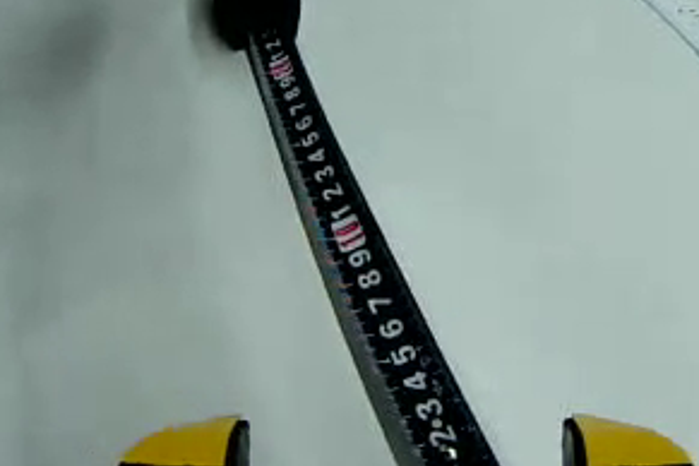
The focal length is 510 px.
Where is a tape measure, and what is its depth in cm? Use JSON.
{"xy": [438, 443], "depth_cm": 13.9}
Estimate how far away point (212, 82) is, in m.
0.240
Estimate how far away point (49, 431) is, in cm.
13.4
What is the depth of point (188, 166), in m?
0.209
